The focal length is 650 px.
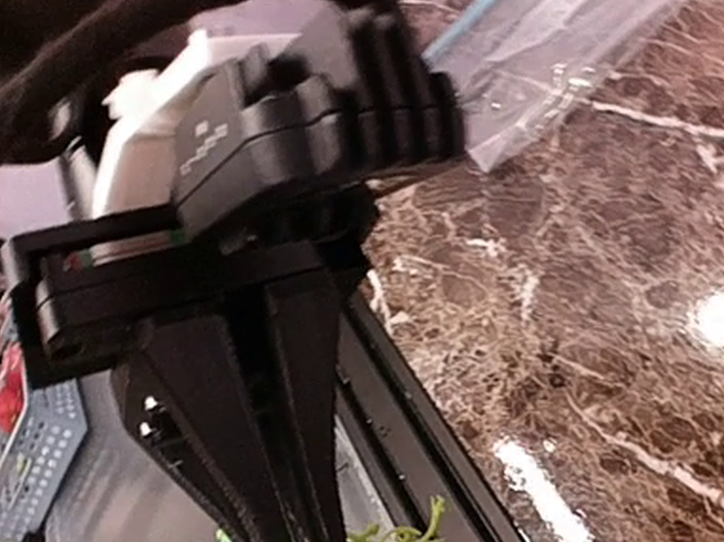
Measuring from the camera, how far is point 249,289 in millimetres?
150

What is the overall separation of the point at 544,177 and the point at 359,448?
19.7 centimetres

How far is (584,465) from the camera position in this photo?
0.912ft

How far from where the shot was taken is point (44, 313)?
0.127 meters

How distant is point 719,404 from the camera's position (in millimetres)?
245

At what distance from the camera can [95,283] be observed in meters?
0.132

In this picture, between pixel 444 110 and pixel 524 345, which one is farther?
pixel 524 345

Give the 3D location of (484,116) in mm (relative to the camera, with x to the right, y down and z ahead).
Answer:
(80, -105, 425)

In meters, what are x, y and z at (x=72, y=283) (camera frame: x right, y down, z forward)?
(-0.062, 0.001, 0.130)

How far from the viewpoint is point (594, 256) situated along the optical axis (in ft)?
1.072

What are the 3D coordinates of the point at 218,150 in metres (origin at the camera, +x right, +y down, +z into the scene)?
(-0.020, -0.017, 0.088)

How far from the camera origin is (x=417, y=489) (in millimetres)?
337

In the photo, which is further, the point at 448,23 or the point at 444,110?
the point at 448,23

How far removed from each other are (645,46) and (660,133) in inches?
2.96

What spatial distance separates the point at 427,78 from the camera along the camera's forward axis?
8.7cm

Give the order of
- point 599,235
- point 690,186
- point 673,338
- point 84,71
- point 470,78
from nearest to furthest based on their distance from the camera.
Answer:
1. point 84,71
2. point 673,338
3. point 690,186
4. point 599,235
5. point 470,78

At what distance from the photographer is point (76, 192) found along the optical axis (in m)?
0.168

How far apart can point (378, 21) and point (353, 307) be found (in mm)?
366

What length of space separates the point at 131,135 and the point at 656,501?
246 mm

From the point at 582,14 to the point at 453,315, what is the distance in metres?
0.234

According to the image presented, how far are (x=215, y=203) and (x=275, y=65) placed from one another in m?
0.024

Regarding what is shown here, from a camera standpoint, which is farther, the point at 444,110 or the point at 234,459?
the point at 234,459

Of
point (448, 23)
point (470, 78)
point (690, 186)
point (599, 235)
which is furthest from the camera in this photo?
point (448, 23)
